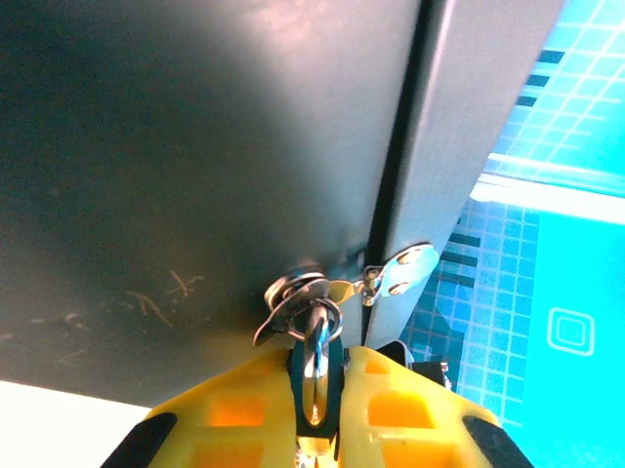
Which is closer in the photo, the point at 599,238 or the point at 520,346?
the point at 520,346

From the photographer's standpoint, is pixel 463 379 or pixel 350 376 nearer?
pixel 350 376

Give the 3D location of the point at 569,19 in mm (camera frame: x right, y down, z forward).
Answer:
(315, -262, 461)

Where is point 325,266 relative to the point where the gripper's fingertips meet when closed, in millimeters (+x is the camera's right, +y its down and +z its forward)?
(2, -27, -7)

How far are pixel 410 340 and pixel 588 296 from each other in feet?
1.117

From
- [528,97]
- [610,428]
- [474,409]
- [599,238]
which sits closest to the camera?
[474,409]

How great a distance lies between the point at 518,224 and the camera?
768mm

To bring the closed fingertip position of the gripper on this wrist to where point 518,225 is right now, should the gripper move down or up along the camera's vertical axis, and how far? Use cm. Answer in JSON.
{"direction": "up", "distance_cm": 5.0}

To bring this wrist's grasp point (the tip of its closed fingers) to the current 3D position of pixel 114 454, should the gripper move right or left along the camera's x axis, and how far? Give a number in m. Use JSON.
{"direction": "left", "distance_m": 0.029}

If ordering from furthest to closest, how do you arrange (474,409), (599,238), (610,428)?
(599,238) → (610,428) → (474,409)

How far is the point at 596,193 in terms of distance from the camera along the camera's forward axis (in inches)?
28.88

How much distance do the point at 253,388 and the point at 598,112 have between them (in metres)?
0.701

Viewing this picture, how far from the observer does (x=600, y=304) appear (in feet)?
2.269

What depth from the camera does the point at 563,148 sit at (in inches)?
25.81

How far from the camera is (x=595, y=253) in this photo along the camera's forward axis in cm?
72.8

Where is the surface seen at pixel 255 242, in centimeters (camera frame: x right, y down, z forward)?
(-1.0, 0.2, 6.7)

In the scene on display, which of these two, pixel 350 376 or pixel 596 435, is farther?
pixel 596 435

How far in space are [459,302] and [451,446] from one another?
726 mm

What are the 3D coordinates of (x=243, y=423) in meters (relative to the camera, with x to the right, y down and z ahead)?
(-0.013, 0.035, 0.069)

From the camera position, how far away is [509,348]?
683mm

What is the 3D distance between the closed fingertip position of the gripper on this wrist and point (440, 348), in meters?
0.673

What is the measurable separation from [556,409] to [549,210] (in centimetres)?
37.5

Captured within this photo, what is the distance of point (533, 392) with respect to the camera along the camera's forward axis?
0.652m

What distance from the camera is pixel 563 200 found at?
747 millimetres

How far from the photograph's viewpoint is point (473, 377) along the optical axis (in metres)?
0.672

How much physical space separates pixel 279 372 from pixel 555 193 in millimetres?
838

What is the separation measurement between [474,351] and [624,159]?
41.8 cm
